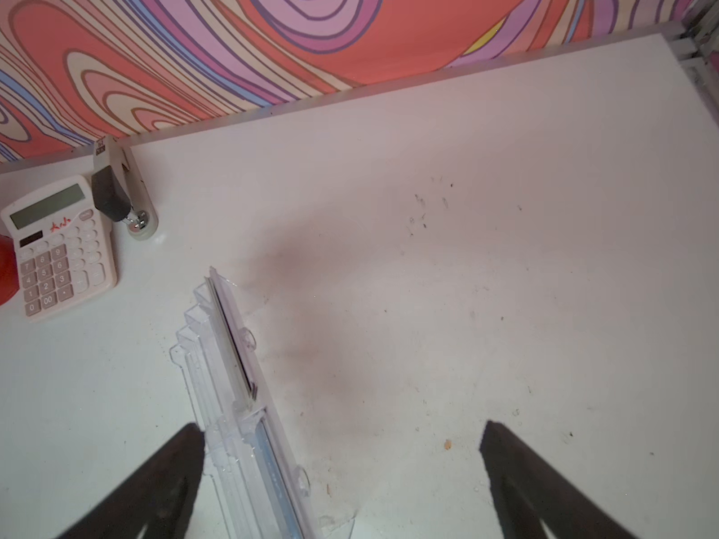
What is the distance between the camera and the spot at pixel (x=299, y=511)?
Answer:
16.7 cm
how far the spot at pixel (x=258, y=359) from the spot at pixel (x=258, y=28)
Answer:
35.3 cm
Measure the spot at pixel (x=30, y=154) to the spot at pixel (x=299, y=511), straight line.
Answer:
64.9 cm
